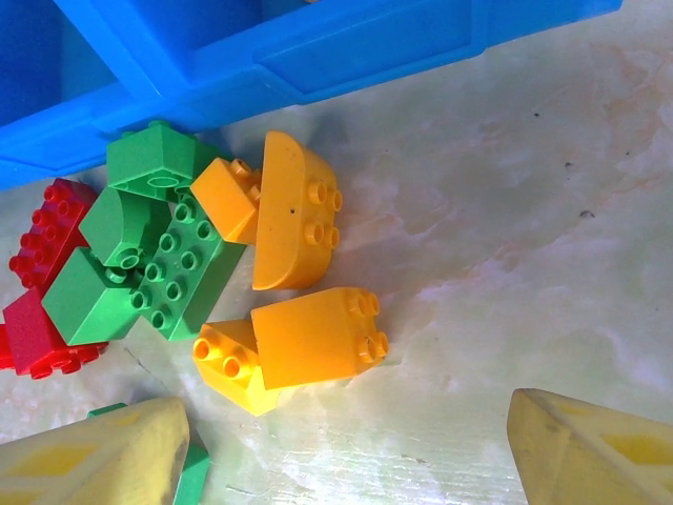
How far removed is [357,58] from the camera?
143 mm

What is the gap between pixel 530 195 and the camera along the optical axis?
0.153 m

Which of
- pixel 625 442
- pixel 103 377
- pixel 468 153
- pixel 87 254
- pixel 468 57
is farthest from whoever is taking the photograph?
pixel 103 377

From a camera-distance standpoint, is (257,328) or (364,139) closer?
(257,328)

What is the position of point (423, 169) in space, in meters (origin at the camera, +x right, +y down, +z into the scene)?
(0.035, -0.034, 0.169)

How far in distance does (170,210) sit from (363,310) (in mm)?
127

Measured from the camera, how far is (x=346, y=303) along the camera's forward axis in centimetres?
14.7

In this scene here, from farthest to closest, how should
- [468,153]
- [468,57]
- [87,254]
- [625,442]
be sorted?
[87,254] > [468,153] > [468,57] > [625,442]

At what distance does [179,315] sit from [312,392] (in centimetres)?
7.1

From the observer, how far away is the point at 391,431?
0.166 meters

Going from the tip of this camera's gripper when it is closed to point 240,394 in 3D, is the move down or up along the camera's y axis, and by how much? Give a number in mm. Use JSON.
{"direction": "down", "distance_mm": 21}

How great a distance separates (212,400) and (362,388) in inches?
3.12

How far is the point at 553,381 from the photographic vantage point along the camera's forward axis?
0.476ft

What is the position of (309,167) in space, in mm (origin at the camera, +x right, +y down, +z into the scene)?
(-12, -33, 159)

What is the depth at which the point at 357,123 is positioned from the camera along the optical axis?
183mm

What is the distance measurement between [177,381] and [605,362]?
19.2cm

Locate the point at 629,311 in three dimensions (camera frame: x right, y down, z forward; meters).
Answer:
(0.099, 0.020, 0.138)

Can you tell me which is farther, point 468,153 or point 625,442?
point 468,153

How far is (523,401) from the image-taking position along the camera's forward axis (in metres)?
0.085

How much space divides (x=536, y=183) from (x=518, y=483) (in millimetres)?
110

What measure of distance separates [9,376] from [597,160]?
0.349 m

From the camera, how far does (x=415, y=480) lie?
161 millimetres

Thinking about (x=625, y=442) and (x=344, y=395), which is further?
(x=344, y=395)

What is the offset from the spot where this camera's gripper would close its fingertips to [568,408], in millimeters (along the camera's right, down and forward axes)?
(43, -6, -14)

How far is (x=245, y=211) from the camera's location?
0.165 meters

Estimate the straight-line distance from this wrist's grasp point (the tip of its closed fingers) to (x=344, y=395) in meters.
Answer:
0.086

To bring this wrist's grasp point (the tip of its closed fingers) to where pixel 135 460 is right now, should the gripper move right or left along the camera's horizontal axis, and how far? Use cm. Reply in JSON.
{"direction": "left", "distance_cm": 3.8}
